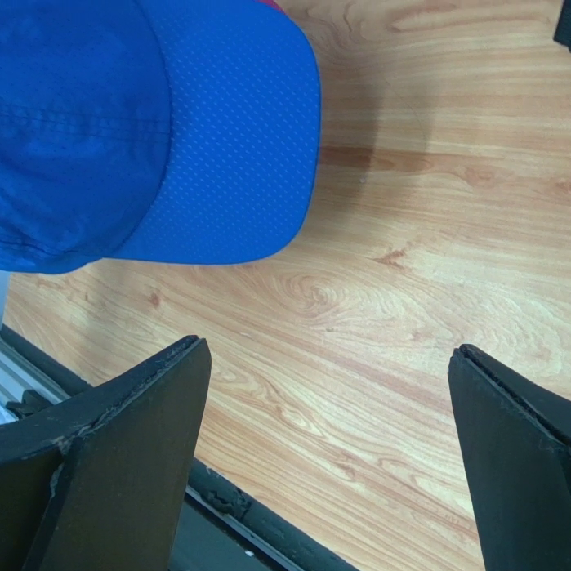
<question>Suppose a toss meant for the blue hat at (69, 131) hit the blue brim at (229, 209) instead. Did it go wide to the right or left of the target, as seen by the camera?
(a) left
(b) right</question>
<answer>(b) right</answer>
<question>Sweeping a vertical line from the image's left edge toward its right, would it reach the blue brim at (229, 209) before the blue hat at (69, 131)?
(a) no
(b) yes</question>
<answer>(a) no</answer>
